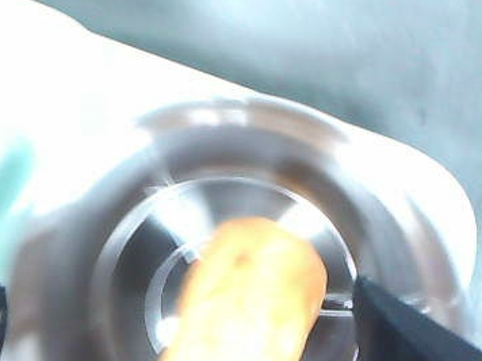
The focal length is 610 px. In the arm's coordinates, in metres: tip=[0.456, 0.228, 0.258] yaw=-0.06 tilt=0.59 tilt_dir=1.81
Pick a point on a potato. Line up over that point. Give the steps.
Potato: pixel (253, 291)
Spot straight below the gripper: (220, 291)
Offset right in the image: about 0.009 m
Offset up in the image: about 0.001 m
Image right, in the arm's axes = (cos(yaw), sin(yaw)) = (cos(-0.06), sin(-0.06)) = (0.998, -0.060)
Image up, in the arm's axes = (-sin(yaw), cos(yaw)) = (0.060, 0.998)
Move = offset right * image right + offset up * image up = 0.009 * (0.998, -0.060) + 0.001 * (0.060, 0.998) = (0.009, 0.000) m
Target = tip + move = (0.456, 0.228) + (0.009, 0.000) = (0.465, 0.228) m
Distance to move = sqrt(0.009^2 + 0.000^2) = 0.009 m
Already lined up (within 0.02 m)? 0.009 < 0.02, so yes
